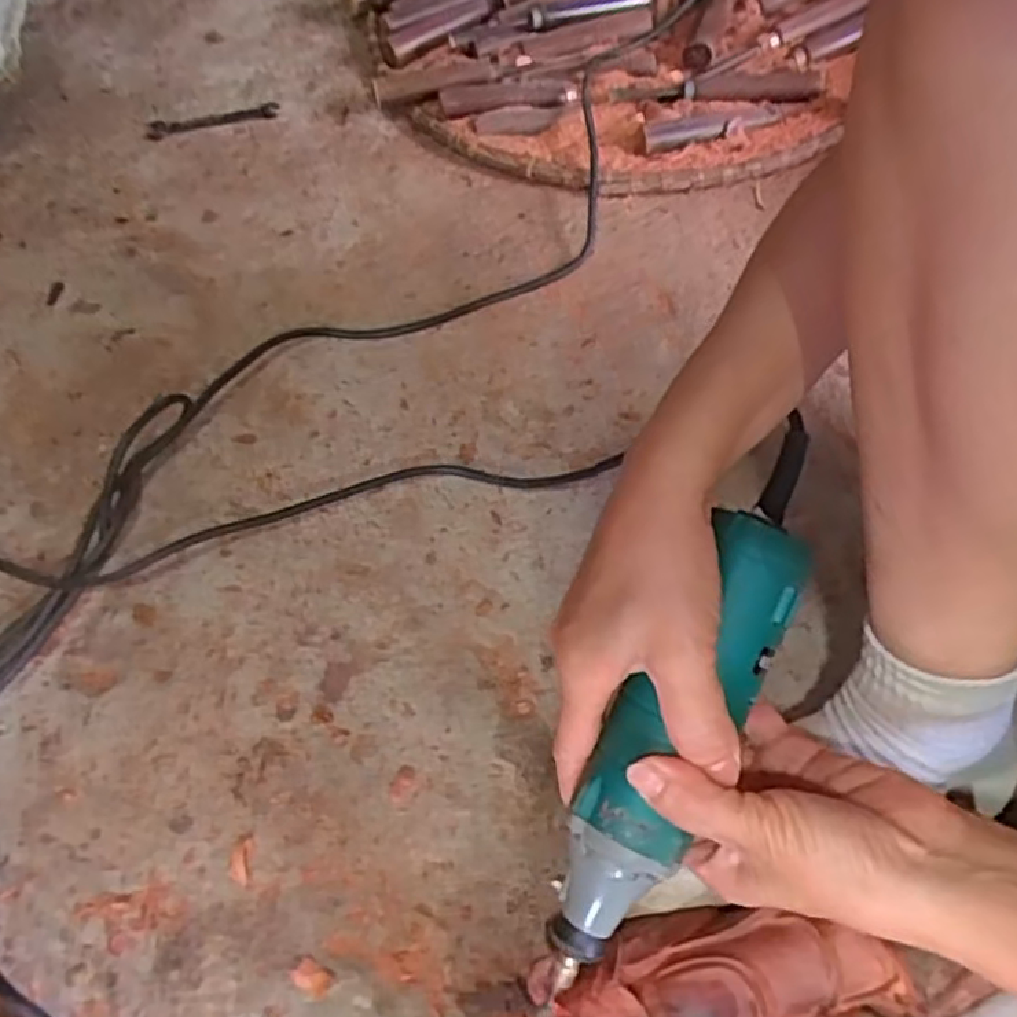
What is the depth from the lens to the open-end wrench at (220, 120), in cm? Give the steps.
Edges: (145, 133), (280, 107)
True size parallel to the image plane ~ 12.3 cm
Apparent size = sqrt((280 - 145)**2 + (133 - 107)**2) = 137 px
Focal length ~ 810 px
Distance = focal length * true size / apparent size = 810 * 12.3 / 137 = 72.7 cm
